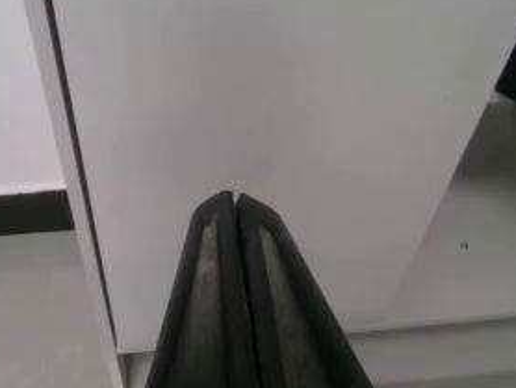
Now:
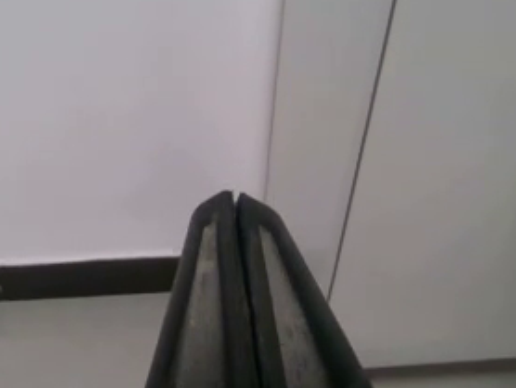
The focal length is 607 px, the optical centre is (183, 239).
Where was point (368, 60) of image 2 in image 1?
out of view
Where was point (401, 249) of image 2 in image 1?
[169, 206]
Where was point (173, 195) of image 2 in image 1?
out of view
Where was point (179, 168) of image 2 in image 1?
out of view
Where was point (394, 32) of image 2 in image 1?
out of view
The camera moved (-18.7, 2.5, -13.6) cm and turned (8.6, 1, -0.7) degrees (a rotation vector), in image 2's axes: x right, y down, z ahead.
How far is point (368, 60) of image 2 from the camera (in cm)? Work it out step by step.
Match in image 1: out of view, so can't triangulate
Depth ≈ 36.5 cm
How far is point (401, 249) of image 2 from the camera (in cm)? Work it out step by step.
Match in image 1: (169, 206)
Lens distortion: small
With the camera's turn undone = (169, 206) rotated by (-8.6, -1, 0.7) degrees = (158, 297)
Disparity in x = 158 − 401 = -243 px
Pixels from centre = 158 − 183 = -25 px
Depth = (focal length × move right − pixels from centre × move ahead) ÷ disparity = (607 × (-18.7) − (-25) × (-13.6)) ÷ (-243) = (-11350.9 − 340) ÷ (-243) = -11690.9 ÷ (-243) = 48.1 cm
